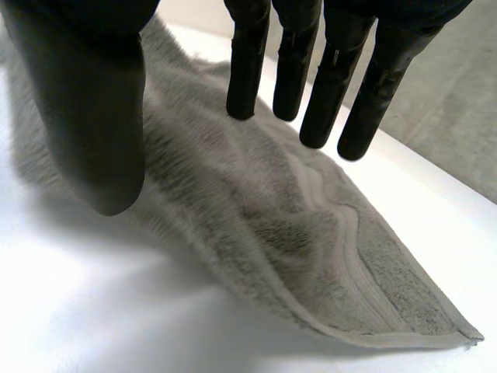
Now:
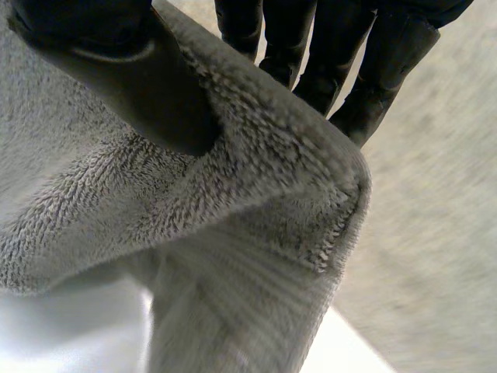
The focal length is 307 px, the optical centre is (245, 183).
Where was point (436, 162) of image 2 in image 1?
out of view
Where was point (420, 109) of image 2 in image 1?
out of view
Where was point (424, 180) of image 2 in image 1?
out of view
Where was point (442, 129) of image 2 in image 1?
out of view
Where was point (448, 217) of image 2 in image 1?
out of view
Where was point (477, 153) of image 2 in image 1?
out of view
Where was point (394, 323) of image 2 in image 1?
out of view
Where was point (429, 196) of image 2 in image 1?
out of view
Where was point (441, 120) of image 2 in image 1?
out of view
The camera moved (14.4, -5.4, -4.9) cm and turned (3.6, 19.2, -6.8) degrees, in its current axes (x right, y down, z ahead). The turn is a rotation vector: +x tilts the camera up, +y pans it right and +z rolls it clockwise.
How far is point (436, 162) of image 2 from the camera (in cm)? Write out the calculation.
Match in image 1: out of view, so can't triangulate
Estimated depth: about 55.8 cm
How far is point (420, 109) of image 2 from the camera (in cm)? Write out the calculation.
Match in image 1: out of view, so can't triangulate
Estimated depth: about 56.6 cm
